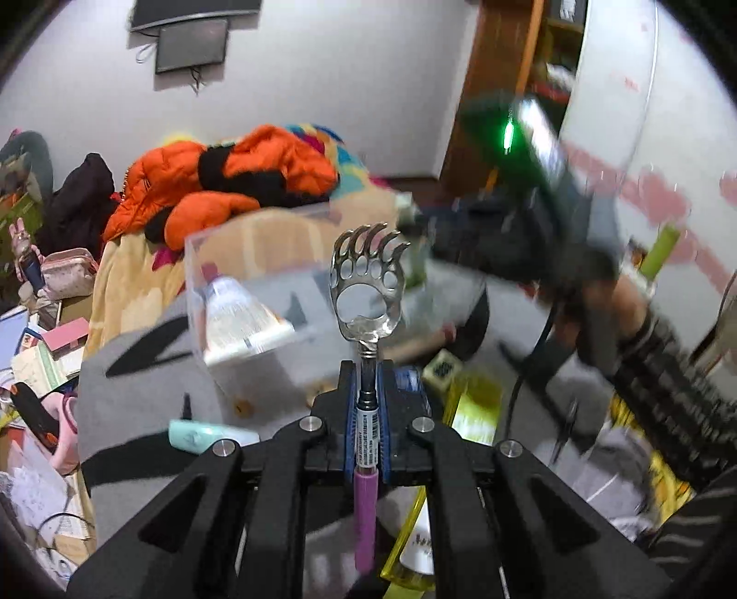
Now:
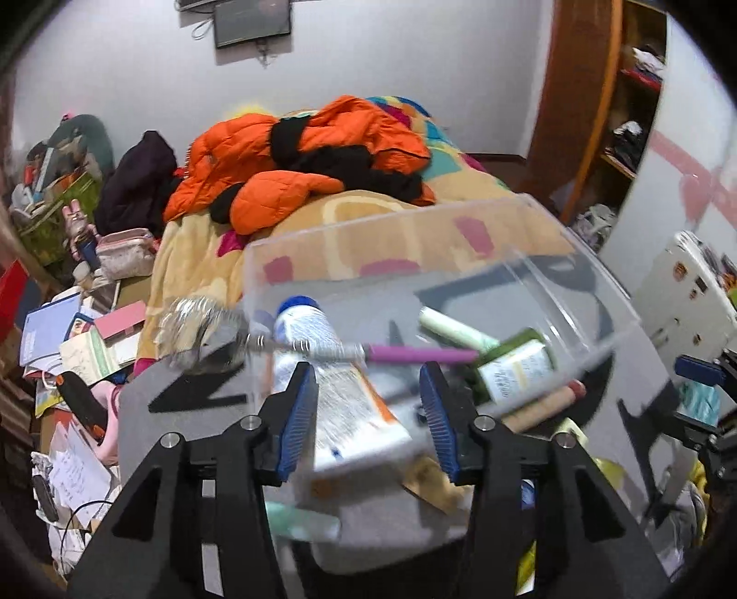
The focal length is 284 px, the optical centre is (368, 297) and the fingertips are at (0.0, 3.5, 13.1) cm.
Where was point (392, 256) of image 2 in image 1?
[298, 256]
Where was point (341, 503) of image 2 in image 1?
[259, 422]
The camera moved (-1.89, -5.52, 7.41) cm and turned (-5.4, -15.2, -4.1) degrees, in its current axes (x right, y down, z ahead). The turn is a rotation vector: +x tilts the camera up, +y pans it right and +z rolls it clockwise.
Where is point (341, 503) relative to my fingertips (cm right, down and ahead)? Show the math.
Same point in image 1: (259, 422)
Lens distortion: too large to triangulate
Estimated depth ≈ 14.3 cm
Right of the camera ≈ -1.7 cm
Down from the camera ≈ 12.9 cm
Offset = (right, down, depth) − fingertips = (-1.7, 12.9, 14.3) − (0.0, 3.5, 13.1) = (-1.7, 9.4, 1.2) cm
Between the fingers? no
